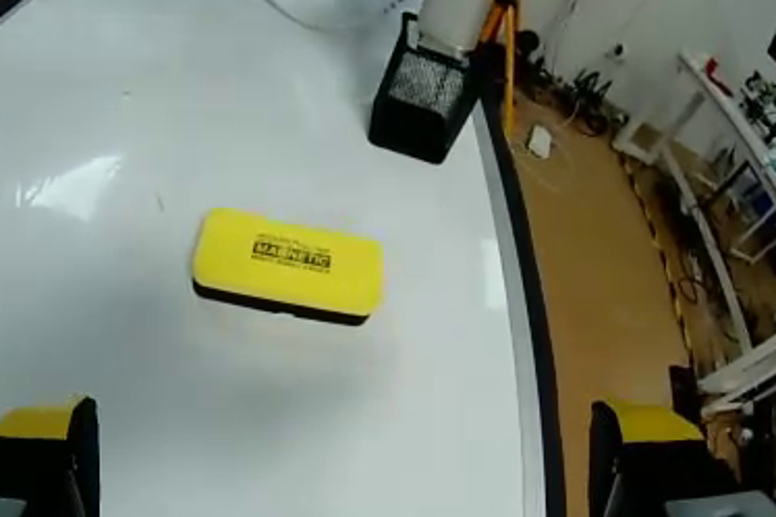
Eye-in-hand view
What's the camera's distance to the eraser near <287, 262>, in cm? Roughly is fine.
25 centimetres
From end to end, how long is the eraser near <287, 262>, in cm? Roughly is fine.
11 centimetres
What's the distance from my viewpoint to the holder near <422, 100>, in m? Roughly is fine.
0.34 metres
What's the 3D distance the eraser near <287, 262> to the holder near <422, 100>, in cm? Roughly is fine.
18 centimetres
